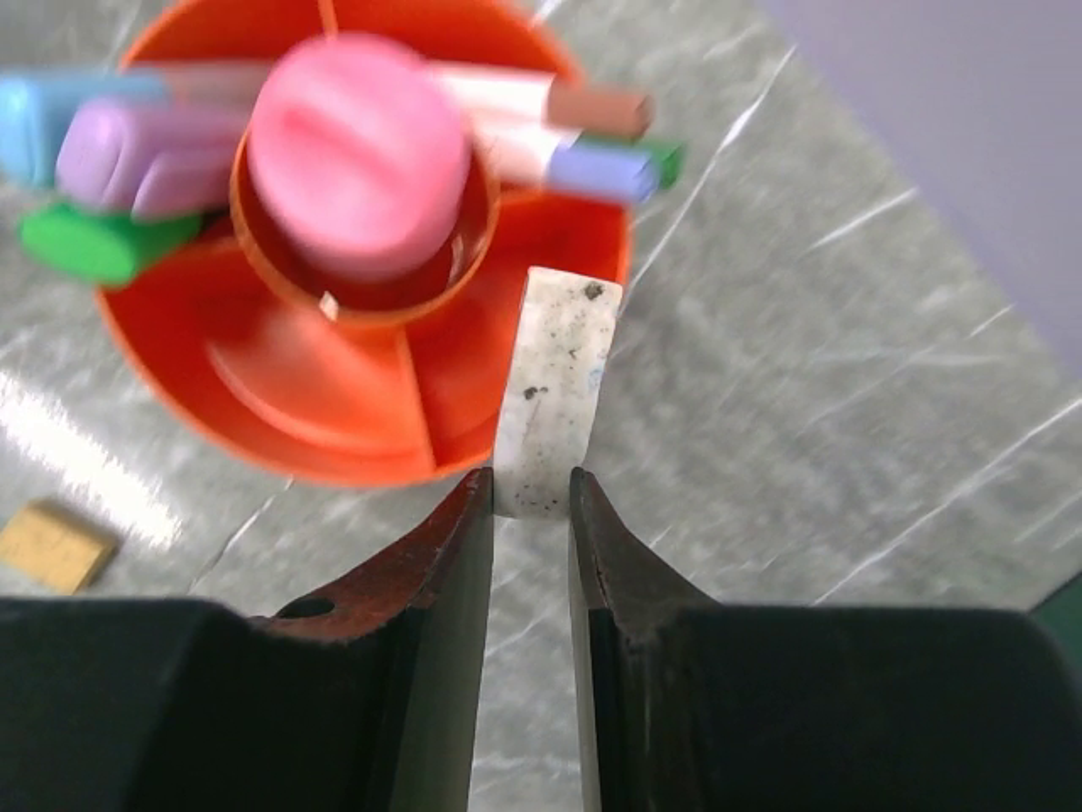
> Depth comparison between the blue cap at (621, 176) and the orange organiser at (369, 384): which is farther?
orange organiser
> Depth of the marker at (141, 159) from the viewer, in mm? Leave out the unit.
134
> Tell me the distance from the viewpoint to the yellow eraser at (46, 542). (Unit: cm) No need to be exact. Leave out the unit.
24
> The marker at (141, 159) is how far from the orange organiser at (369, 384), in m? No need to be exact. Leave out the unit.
0.13
